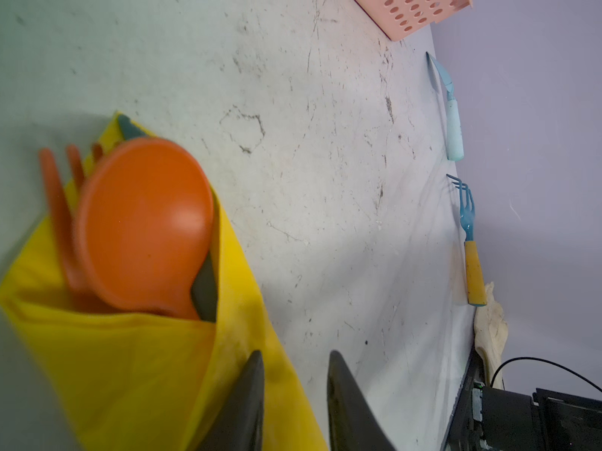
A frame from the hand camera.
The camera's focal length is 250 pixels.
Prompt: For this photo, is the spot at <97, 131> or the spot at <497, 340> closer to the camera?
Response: the spot at <97, 131>

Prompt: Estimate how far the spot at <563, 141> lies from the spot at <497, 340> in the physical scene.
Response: approximately 381 millimeters

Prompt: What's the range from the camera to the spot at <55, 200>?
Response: approximately 64 millimeters

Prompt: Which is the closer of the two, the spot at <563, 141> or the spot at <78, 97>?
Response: the spot at <78, 97>

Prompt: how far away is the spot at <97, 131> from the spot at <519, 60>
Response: approximately 718 millimeters

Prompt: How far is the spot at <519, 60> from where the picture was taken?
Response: approximately 509 millimeters

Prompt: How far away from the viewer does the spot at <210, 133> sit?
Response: approximately 104 millimeters

